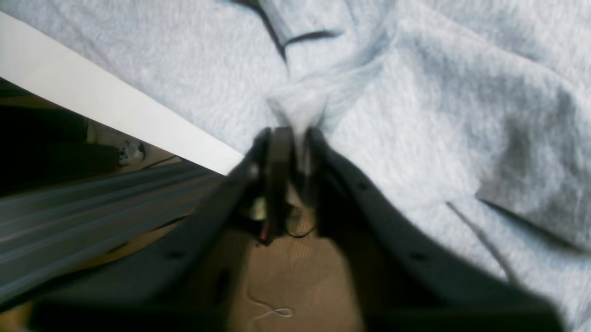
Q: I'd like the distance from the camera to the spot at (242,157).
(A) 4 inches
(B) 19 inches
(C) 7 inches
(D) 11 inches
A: C
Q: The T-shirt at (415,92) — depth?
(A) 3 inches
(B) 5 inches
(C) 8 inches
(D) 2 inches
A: B
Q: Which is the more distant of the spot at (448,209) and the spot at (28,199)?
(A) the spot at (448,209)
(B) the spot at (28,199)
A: B
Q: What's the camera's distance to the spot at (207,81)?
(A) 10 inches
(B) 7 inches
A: B
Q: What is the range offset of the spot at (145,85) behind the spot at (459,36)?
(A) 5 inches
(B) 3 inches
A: B
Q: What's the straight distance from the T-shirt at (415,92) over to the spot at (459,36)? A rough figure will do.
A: 1 inch
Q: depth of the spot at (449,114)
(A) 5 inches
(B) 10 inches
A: A
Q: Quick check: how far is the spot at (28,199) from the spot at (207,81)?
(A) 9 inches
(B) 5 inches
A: A
